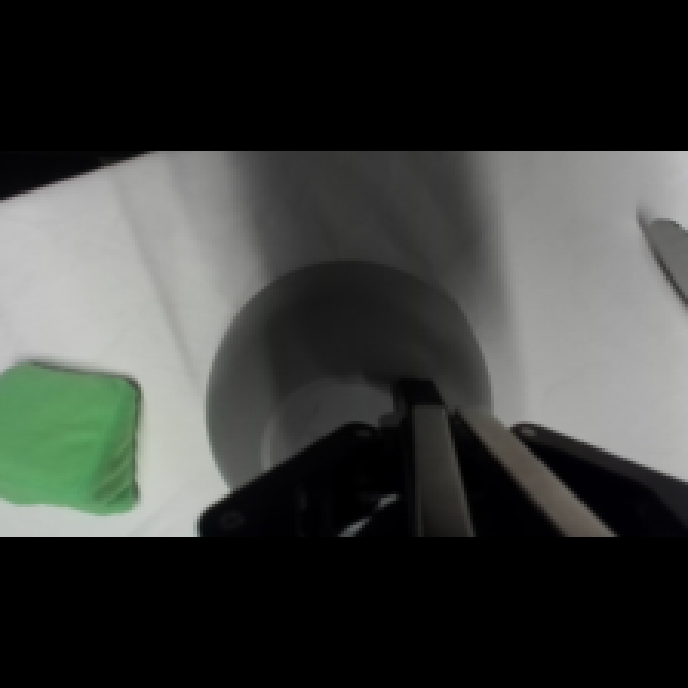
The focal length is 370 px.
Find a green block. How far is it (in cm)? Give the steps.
Position in the image: (69, 437)
Edges: (66, 504), (71, 372)
Apparent span = sqrt((71 - 66)^2 + (504 - 372)^2) = 132 px
Real span ≈ 7.6 cm
Distance from the camera = focal length * real span / apparent span = 370 * 7.6 / 132 = 21.3 cm
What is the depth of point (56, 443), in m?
0.207
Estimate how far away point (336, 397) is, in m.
0.167
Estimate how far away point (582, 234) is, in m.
0.211
